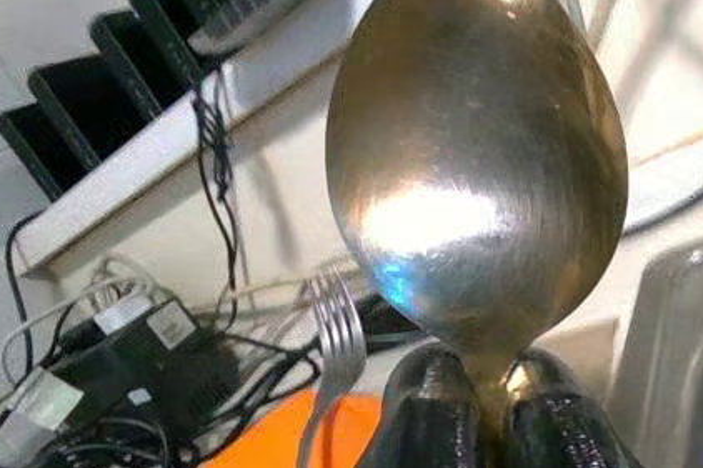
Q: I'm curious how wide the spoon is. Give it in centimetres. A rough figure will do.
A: About 5 centimeters
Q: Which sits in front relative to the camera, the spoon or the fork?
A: The spoon
